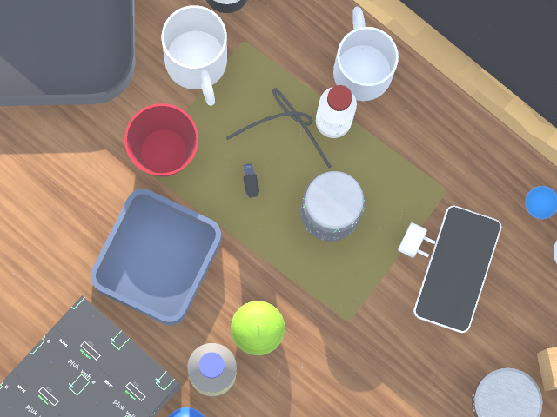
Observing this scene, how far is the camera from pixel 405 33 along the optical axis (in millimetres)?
3117

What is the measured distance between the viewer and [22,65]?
7.076 ft

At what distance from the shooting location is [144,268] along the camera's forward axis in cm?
211.5

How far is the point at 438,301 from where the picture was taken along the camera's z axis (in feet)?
6.93

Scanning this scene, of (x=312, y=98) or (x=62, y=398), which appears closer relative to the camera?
(x=62, y=398)

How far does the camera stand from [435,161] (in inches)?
84.78

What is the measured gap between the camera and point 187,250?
212.0cm

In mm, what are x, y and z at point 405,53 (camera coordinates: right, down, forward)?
(166, -204, 2178)

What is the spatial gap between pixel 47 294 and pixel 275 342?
0.30 metres

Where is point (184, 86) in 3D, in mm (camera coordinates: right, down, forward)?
(-121, -159, 2154)

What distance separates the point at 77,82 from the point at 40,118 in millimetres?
68

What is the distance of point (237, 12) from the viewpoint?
7.155 ft

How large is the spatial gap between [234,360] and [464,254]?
0.34 m

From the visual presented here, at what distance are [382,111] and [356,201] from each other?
173 millimetres

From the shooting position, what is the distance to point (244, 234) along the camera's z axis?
2129 millimetres

